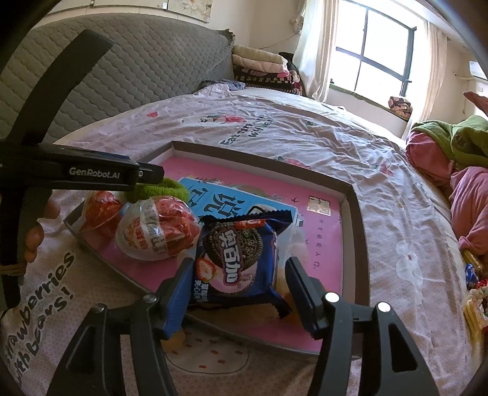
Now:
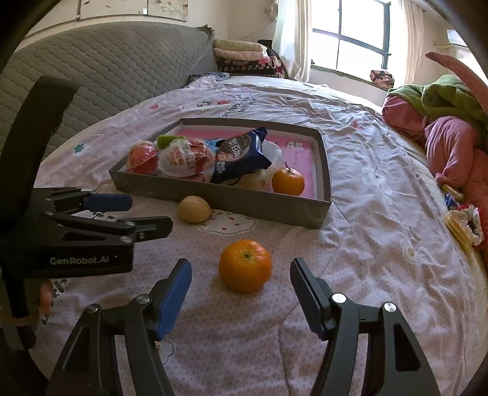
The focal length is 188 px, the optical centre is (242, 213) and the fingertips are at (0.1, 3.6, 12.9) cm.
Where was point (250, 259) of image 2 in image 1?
out of view
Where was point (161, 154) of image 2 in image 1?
[123, 217]
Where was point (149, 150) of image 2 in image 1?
[108, 206]
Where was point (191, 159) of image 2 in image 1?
[160, 243]
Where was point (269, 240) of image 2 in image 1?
[262, 392]
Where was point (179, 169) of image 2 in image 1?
[143, 253]
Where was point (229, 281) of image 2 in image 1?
out of view
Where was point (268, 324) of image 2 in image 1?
out of view
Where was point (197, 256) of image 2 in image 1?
out of view
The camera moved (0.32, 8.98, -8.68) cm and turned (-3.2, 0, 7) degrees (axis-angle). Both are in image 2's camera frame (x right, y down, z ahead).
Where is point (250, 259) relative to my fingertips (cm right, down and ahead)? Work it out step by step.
Match in image 1: out of view, so can't triangulate
Depth ≈ 12.8 cm
Right of the camera ≈ 0.5 cm
Down from the camera ≈ 3.3 cm
Offset = (right, down, depth) - fingertips = (0.5, 3.3, 12.8) - (0.1, 3.6, 12.9) = (0.4, -0.3, -0.1) cm
Between the fingers? yes
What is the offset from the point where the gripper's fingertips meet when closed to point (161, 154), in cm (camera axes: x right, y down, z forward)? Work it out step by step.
Match in image 1: (123, 217)
Lens distortion: too large to triangulate
Depth ≈ 21.7 cm
Right of the camera ≈ -10.4 cm
Down from the camera ≈ -7.5 cm
Offset = (right, down, depth) - fingertips = (-10.4, -7.5, 21.7) - (0.1, 3.6, 12.9) = (-10.5, -11.1, 8.8) cm
Between the fingers? no
